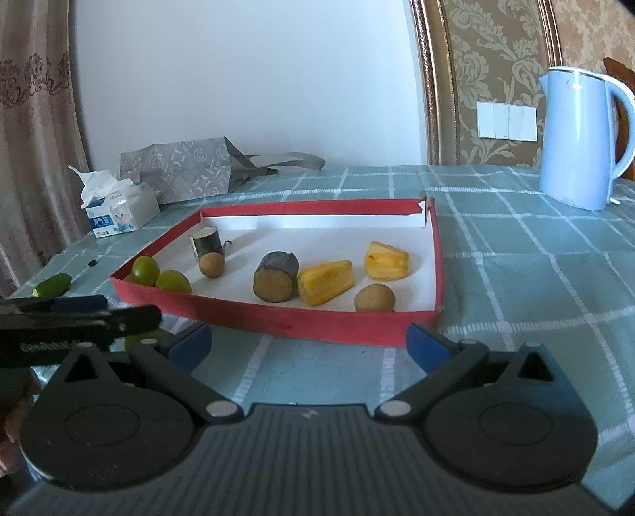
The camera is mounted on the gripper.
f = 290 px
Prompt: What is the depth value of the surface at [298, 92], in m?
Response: 0.732 meters

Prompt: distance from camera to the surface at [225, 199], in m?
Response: 0.556 meters

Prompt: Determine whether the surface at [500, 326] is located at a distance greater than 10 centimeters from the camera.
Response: yes

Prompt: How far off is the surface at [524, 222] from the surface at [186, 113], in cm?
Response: 93.5 centimeters

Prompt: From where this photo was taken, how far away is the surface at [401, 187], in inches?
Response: 18.9 inches

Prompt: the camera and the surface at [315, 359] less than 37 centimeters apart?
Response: yes

